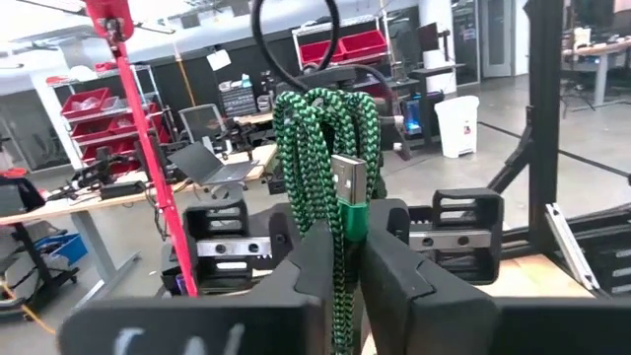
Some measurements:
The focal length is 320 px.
Q1. Say how far the tool tip is from the green plug sleeve at pixel <351, 219>. Reply in plain English.
A1. About 1.7 cm straight-line.

